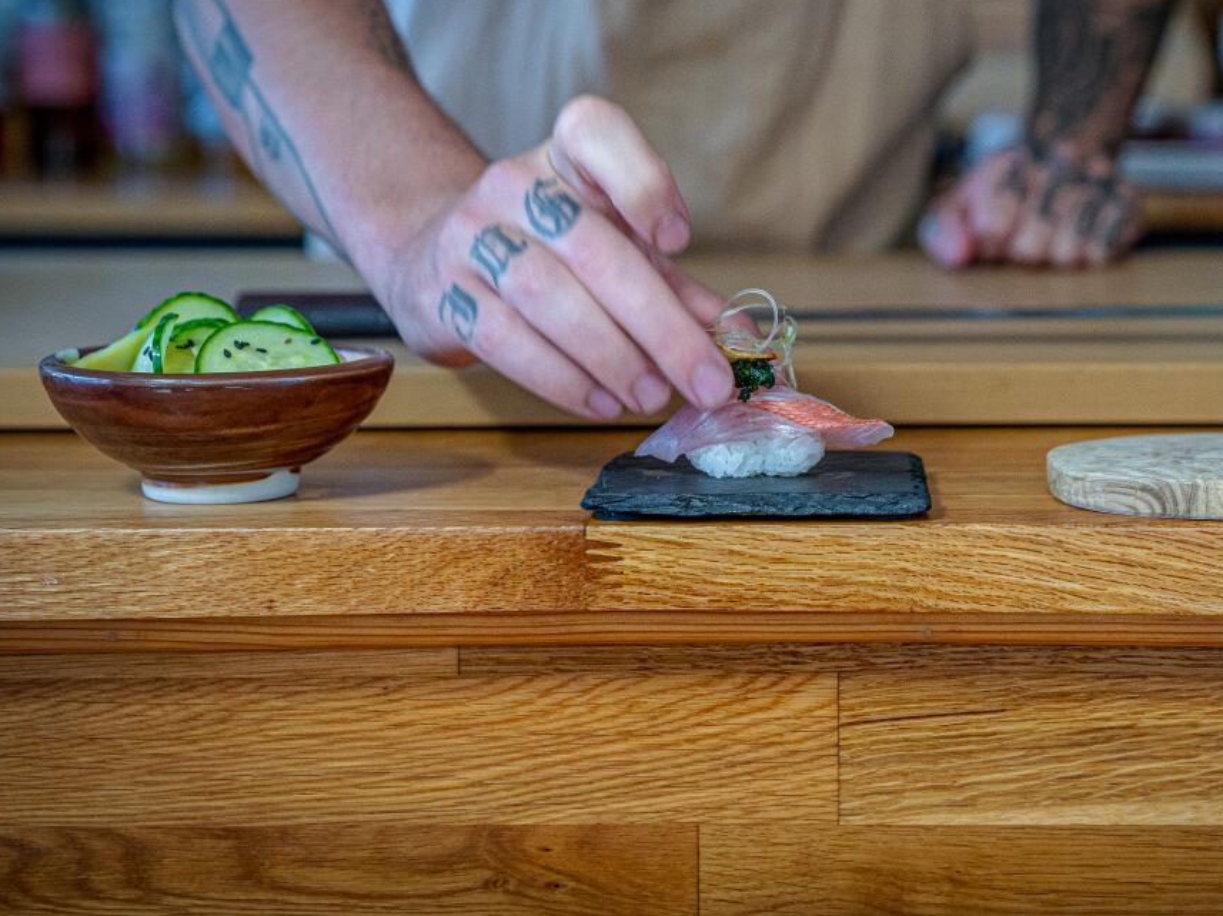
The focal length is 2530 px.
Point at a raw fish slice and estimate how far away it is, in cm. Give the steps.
Location: (762, 425)
Opposite edges: (635, 450), (889, 425)
Apparent size = sqrt((889 - 635)^2 + (450 - 425)^2) = 255 px
Actual size: about 7.7 cm
Depth = focal length * actual size / apparent size = 2530 * 7.7 / 255 = 76.4 cm
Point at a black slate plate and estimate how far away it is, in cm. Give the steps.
Location: (761, 492)
Opposite edges: (582, 495), (925, 485)
Apparent size = sqrt((925 - 582)^2 + (495 - 485)^2) = 343 px
Actual size: about 9.9 cm
Depth = focal length * actual size / apparent size = 2530 * 9.9 / 343 = 73.0 cm
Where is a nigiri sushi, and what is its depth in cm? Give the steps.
Location: (759, 410)
Opposite edges: (635, 451), (885, 424)
Apparent size = sqrt((885 - 635)^2 + (451 - 424)^2) = 251 px
Actual size: about 7.6 cm
Depth = focal length * actual size / apparent size = 2530 * 7.6 / 251 = 76.6 cm
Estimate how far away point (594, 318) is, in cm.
75.2
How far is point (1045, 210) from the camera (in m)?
1.269
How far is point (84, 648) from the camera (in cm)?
73.4
